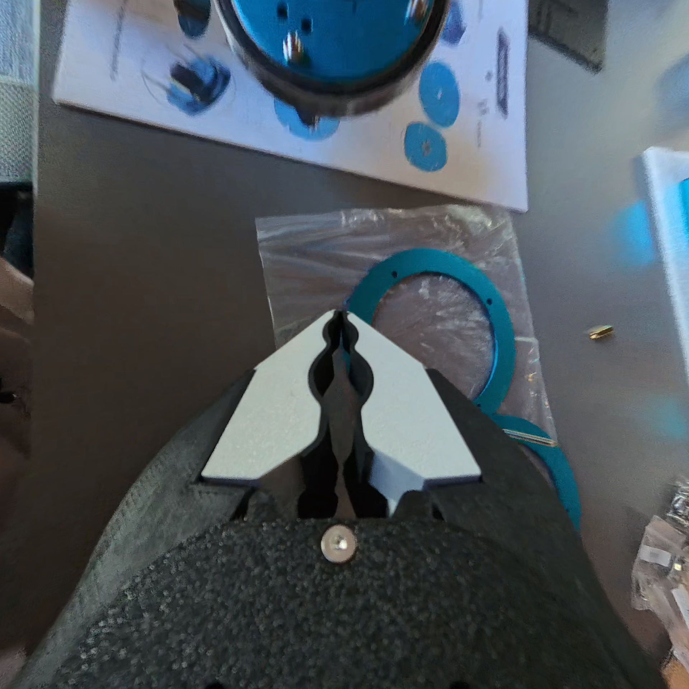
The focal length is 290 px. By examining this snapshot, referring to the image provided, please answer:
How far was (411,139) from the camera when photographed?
0.19m

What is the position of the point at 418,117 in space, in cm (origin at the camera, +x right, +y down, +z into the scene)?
(5.1, -15.5, 19.7)

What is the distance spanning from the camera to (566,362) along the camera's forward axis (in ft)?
0.69

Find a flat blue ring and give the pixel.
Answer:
[496, 309]

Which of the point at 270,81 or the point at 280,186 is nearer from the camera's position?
the point at 270,81

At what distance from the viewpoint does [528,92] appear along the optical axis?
0.23 m

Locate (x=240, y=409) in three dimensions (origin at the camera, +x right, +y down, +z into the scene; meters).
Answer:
(-0.029, 0.018, 0.081)

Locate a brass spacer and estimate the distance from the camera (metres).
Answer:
(601,332), 0.217 metres

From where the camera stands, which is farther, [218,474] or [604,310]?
[604,310]

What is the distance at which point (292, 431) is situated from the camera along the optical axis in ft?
0.24

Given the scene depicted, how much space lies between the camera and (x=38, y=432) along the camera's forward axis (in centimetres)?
12.7

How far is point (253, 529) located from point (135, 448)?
11.9 centimetres

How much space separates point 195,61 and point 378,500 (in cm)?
26.5

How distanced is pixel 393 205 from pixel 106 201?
0.16 metres

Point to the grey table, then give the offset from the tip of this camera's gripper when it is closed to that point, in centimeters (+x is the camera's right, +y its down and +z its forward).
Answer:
(149, 261), offset (-9.7, -2.7, -0.7)

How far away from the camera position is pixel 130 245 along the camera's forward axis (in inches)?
5.67

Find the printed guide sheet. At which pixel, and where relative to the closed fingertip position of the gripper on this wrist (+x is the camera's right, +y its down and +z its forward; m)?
(373, 156), offset (0.019, -0.105, 0.033)

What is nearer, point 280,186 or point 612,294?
point 280,186

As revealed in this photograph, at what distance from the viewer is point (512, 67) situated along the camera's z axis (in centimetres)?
22.3

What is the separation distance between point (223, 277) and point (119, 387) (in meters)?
0.07

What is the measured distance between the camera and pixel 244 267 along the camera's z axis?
0.517 feet

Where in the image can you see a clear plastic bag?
[373, 238]
